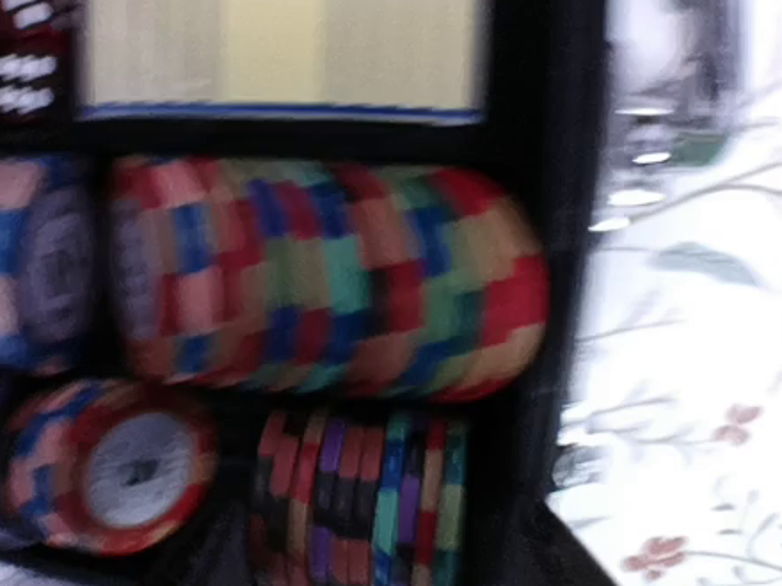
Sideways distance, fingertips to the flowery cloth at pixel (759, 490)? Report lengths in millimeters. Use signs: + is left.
-108
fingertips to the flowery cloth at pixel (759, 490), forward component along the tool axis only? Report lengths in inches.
1.1
